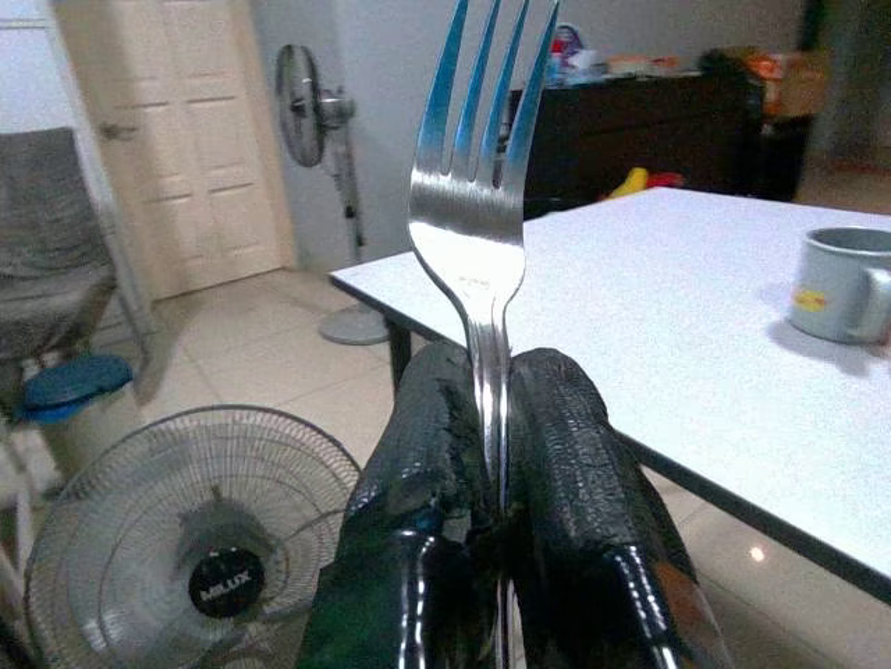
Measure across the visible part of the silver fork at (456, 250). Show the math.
Real size ≈ 2.3 cm
Opposite edges: (413, 246), (524, 258)
Size in the image = √((524 - 413)² + (258 - 246)²) = 112 px
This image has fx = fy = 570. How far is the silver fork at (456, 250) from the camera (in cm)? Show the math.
Depth = focal length · real size / size in the image = 570 · 2.3 / 112 = 11.7 cm
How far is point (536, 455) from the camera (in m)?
0.068
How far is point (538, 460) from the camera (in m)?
0.067
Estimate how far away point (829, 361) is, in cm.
44.5
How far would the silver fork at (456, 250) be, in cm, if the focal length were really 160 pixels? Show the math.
Depth = focal length · real size / size in the image = 160 · 2.3 / 112 = 3.3 cm
